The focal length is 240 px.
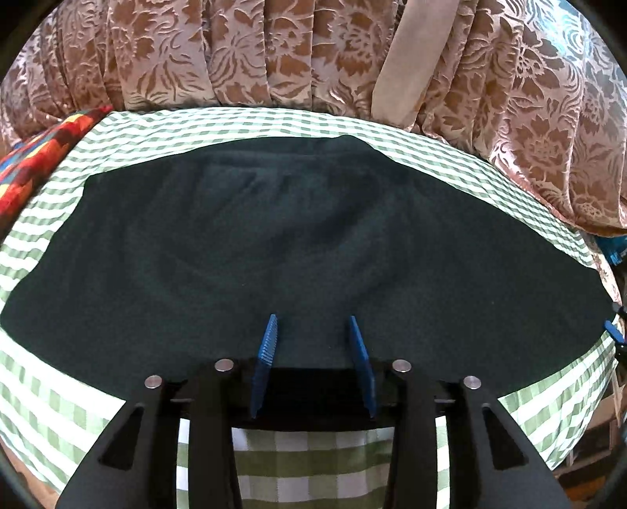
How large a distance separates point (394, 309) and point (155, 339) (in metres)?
0.13

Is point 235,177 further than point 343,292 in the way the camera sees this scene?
Yes

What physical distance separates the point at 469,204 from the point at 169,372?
10.98 inches

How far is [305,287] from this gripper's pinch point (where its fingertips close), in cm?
2.1

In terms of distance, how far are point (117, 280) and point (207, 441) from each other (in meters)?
0.13

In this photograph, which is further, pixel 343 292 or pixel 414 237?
pixel 414 237

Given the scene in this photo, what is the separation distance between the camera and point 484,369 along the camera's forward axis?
11.5 cm

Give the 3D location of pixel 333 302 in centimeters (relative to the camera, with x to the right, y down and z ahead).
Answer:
(1.1, 2.2, 13.2)

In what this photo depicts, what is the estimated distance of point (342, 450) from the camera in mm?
89

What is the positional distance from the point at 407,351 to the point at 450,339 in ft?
0.11

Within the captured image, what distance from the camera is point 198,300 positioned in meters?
0.12

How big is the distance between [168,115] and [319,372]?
1.577 feet

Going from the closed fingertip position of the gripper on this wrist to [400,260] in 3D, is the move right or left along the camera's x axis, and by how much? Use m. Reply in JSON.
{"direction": "right", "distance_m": 0.059}

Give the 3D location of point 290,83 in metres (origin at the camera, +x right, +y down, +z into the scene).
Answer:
(-0.040, -0.314, 0.340)

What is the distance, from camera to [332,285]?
13.8cm

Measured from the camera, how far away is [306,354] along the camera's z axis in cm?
11.3

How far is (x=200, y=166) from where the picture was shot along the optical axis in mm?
178

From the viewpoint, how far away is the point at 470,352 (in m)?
0.12

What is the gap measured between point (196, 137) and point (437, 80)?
427 mm

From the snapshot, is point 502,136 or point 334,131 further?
point 502,136

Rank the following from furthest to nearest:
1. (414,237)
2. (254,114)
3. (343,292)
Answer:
(254,114)
(414,237)
(343,292)

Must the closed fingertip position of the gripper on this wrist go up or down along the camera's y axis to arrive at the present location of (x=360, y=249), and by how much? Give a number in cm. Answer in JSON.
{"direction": "up", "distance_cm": 4.3}

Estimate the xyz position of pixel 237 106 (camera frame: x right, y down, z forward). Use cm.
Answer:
(-14.7, -30.1, 38.2)

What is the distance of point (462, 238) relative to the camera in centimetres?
17.9

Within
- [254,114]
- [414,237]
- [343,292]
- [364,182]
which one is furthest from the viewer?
[254,114]

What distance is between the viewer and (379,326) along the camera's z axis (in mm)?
126

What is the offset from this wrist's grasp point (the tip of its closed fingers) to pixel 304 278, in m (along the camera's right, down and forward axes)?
(-0.005, -0.025, 0.009)
